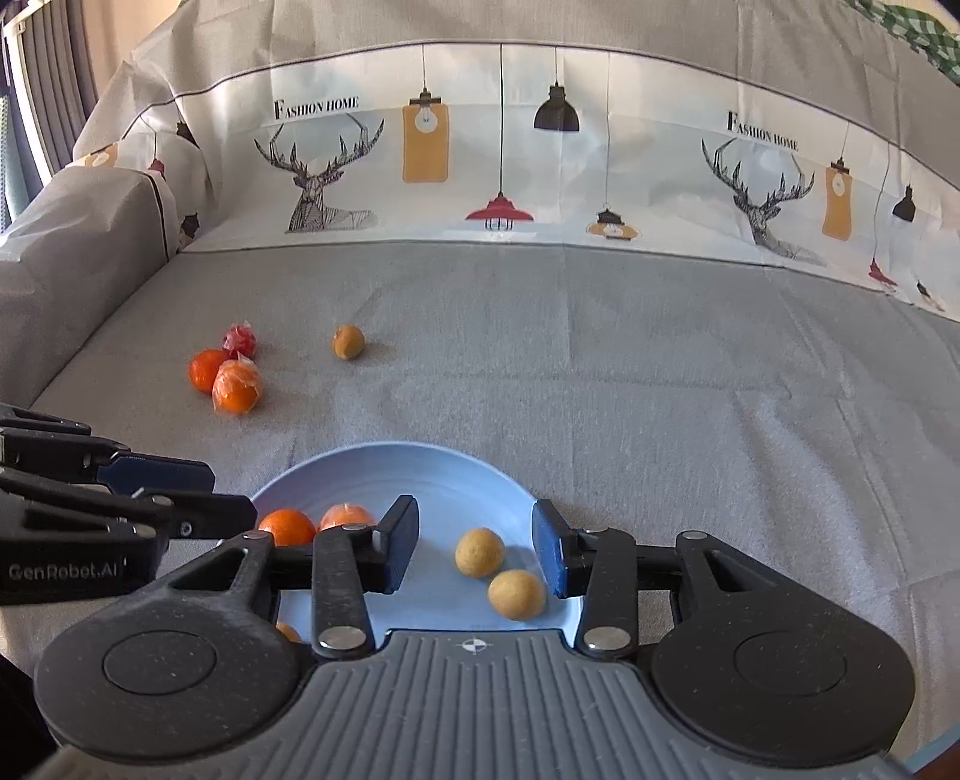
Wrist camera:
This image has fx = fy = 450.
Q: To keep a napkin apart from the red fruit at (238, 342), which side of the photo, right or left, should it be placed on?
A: right
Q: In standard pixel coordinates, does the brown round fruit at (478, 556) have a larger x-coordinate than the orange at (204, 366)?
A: yes
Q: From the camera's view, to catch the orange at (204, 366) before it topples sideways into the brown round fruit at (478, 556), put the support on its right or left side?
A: right
